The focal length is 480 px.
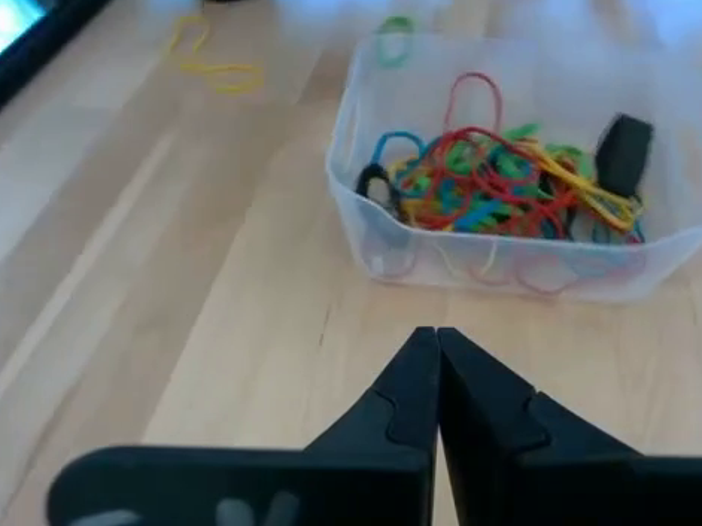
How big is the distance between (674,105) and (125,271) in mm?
361

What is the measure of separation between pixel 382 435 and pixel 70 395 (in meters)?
0.255

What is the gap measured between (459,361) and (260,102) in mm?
358

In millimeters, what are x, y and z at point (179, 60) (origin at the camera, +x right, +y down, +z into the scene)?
(-153, -181, 438)

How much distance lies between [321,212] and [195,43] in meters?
0.246

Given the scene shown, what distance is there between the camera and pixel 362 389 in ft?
0.825

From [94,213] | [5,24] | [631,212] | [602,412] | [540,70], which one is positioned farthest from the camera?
[5,24]

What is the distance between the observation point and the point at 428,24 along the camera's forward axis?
457 millimetres

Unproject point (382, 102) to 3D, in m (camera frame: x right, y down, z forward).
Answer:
(0.023, -0.115, 0.345)

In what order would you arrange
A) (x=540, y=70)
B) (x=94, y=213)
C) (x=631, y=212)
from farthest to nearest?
(x=94, y=213) > (x=540, y=70) > (x=631, y=212)

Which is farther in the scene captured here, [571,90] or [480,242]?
[571,90]

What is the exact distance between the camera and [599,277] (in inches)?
9.92

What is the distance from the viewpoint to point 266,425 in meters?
0.244

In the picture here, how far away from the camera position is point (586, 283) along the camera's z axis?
26.2cm

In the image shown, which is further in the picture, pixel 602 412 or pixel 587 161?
pixel 587 161

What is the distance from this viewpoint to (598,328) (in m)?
0.263

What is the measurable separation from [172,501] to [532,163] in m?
0.290

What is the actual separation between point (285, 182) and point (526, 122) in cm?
18.0

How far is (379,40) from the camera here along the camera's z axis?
30.1cm

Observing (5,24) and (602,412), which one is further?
(5,24)

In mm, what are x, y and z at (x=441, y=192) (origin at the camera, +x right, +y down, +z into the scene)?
(57, -44, 301)

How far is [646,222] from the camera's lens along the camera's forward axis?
31.0 cm

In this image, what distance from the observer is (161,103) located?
1.320 ft
